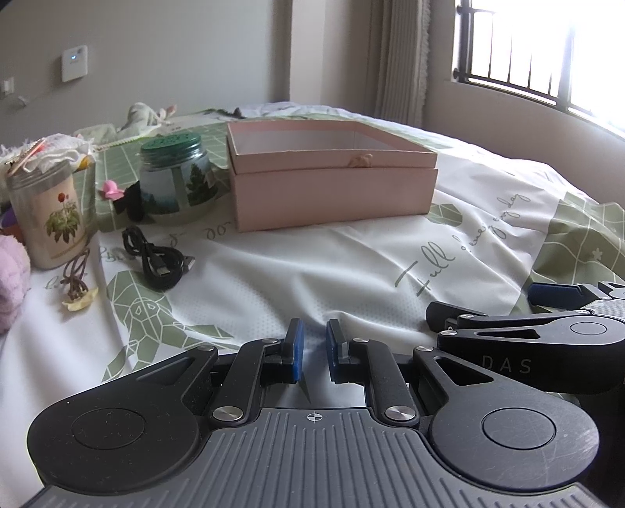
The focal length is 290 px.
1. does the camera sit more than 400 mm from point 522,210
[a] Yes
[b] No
[b] No
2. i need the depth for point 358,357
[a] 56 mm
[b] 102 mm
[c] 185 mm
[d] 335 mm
[b] 102 mm
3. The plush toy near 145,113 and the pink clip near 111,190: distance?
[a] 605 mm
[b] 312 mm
[a] 605 mm
